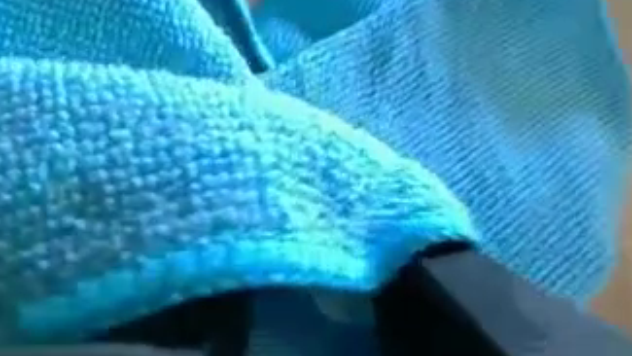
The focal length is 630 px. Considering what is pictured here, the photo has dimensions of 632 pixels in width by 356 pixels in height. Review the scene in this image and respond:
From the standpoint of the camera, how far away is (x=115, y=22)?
108 millimetres

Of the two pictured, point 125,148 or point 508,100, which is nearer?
point 125,148

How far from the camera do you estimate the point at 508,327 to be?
6.7cm

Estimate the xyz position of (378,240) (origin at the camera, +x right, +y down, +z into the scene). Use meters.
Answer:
(0.008, 0.008, 0.082)

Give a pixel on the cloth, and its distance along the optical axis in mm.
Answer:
[294, 253], 76 mm

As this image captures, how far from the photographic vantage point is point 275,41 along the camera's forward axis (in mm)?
178

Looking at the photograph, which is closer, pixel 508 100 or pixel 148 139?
pixel 148 139

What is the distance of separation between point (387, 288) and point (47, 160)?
0.050m

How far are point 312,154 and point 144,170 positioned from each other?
0.022m

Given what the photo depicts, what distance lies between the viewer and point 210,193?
0.076 metres

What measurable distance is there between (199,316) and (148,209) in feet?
0.050

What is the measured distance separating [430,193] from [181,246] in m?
0.035

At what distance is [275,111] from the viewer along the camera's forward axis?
0.278ft

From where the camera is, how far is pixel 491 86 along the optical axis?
6.30 inches

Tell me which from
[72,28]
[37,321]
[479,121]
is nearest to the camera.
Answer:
[37,321]

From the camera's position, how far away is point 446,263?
0.268 feet

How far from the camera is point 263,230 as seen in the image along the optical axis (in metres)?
0.075

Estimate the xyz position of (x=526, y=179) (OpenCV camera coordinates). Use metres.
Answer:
(0.049, 0.000, 0.153)
